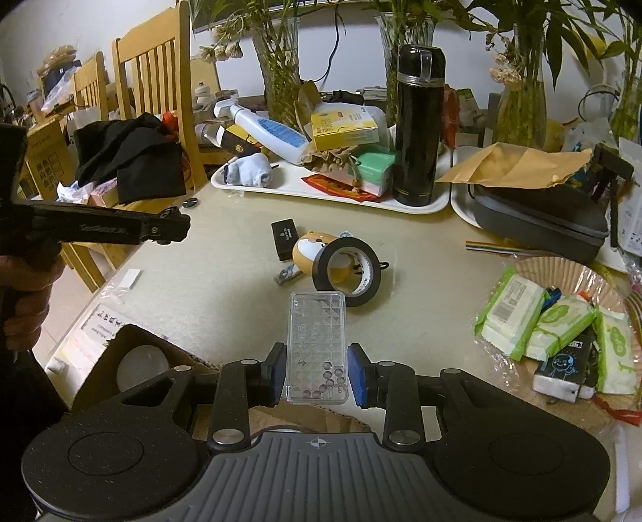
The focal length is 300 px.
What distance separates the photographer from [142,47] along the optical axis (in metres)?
0.601

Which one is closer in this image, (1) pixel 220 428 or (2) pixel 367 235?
(1) pixel 220 428

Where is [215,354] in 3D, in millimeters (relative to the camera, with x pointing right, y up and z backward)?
(-107, -80, -296)

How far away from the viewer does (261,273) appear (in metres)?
0.372

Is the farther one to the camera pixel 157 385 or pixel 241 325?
pixel 241 325

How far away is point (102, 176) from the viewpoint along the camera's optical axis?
61.6cm

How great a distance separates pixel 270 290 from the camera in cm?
35.0

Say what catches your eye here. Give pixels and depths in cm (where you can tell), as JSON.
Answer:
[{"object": "clear rectangular plastic case", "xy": [317, 349]}, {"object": "black tape roll", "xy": [347, 270], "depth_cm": 32.7}, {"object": "small black box", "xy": [283, 236], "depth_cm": 39.1}, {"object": "orange dog-shaped toy", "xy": [311, 251], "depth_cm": 32.0}]

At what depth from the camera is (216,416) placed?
6.3 centimetres

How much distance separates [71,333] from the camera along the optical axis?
0.325 m

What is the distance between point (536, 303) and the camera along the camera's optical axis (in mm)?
245

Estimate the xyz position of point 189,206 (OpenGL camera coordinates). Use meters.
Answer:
(-0.232, 0.132, -0.502)

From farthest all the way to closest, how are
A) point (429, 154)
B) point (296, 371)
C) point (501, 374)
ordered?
point (429, 154)
point (501, 374)
point (296, 371)

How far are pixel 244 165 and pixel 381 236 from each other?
0.272 m

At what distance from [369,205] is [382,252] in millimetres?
84

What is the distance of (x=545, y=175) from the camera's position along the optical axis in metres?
0.238

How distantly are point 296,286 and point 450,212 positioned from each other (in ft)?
0.860

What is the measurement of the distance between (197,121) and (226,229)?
783 millimetres
